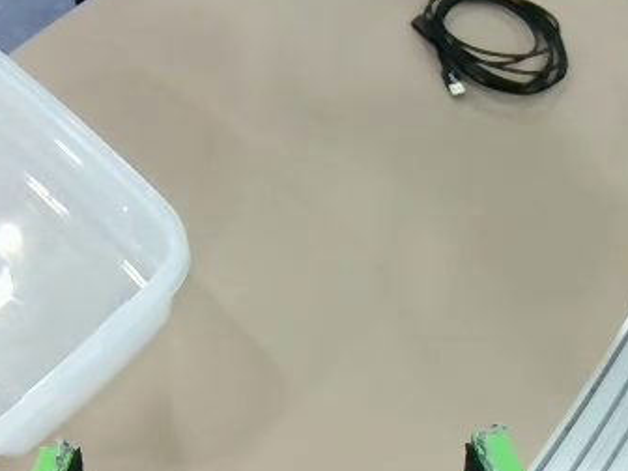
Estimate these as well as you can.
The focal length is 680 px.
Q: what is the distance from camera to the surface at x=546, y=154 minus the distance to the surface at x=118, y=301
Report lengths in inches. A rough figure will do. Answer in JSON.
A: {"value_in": 5}
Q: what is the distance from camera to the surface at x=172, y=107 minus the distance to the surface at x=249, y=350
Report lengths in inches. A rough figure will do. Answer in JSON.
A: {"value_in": 4}
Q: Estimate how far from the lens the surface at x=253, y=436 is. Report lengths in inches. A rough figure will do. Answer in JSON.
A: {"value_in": 18}
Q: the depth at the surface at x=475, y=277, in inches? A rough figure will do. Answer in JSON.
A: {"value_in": 22}
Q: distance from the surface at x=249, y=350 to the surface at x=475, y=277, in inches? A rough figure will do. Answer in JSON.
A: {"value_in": 8}
